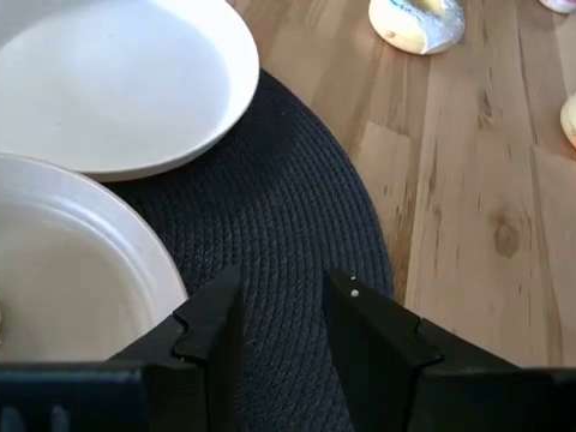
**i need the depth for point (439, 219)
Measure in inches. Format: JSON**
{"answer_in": 10.4}

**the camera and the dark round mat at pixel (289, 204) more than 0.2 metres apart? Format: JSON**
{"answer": true}

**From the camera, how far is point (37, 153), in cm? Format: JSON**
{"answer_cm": 20.6}

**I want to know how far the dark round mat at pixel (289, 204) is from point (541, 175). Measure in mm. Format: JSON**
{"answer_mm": 207}

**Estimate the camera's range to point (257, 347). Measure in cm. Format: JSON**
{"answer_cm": 19.0}

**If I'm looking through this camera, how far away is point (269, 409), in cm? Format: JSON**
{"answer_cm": 17.8}

